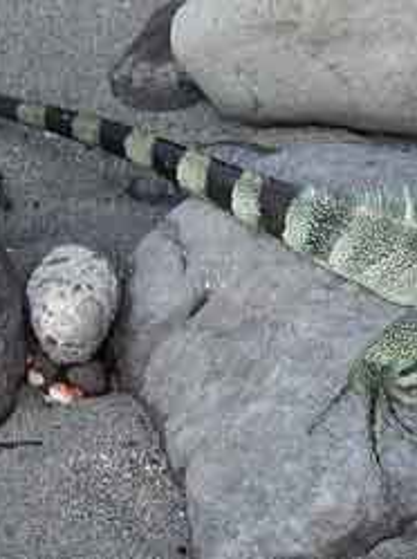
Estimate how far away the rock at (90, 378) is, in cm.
432.8
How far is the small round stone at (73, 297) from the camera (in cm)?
427.0
